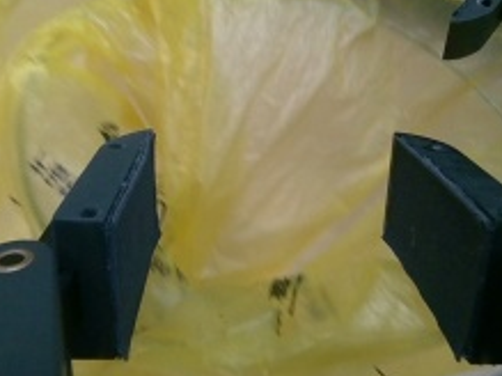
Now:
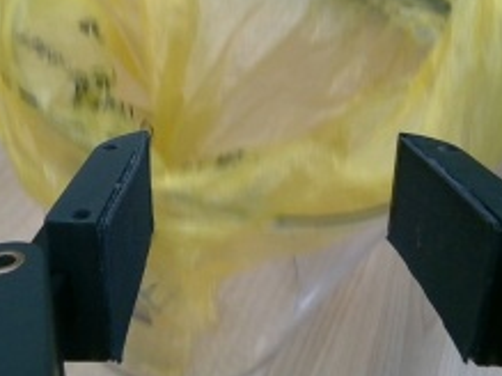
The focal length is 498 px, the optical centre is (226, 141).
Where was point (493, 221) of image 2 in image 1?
on the gripper
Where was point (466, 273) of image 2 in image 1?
on the gripper
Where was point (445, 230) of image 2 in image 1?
on the gripper
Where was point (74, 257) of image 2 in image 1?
on the gripper
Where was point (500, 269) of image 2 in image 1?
on the gripper
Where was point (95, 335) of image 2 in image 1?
on the gripper
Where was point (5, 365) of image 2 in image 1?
on the gripper
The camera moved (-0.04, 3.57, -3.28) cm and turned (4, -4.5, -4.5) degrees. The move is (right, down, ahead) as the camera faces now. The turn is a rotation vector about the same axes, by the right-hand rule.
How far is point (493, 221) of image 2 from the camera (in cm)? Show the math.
In image 1: it moves with the camera, so can't triangulate
Depth ~ 7.1 cm
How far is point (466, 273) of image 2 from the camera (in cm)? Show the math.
In image 1: it moves with the camera, so can't triangulate
Depth ~ 7.7 cm
